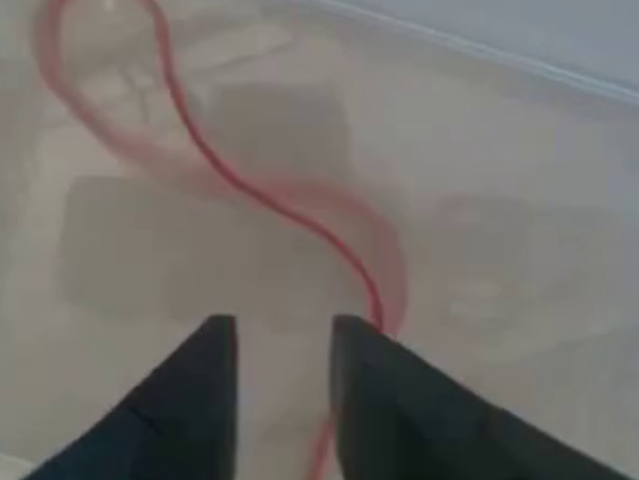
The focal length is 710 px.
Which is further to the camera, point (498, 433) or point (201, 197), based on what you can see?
point (201, 197)

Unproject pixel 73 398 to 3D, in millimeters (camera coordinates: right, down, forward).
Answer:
(-56, 36, 155)

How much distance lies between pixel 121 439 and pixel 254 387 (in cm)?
9.4

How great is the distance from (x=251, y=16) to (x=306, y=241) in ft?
0.155

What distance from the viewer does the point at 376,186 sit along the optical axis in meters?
0.150

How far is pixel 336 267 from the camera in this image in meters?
0.152

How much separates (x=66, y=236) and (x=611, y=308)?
116mm

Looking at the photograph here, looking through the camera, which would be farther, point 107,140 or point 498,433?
point 107,140

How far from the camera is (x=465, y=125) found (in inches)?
5.85

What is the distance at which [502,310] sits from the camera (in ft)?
0.512

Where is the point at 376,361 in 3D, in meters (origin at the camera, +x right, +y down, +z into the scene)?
(0.007, 0.015, 0.089)

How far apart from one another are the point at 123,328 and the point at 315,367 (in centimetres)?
4.3

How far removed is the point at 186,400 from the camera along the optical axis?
0.072 metres

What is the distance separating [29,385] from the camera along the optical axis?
0.506 ft

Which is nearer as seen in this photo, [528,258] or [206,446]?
[206,446]

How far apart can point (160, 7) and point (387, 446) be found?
0.325ft

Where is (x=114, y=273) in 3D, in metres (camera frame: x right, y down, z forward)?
(-0.045, 0.007, 0.150)

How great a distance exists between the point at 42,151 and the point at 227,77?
1.67 inches

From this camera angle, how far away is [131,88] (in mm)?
143

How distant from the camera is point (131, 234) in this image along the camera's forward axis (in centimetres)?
14.9

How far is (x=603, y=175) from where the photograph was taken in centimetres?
15.2
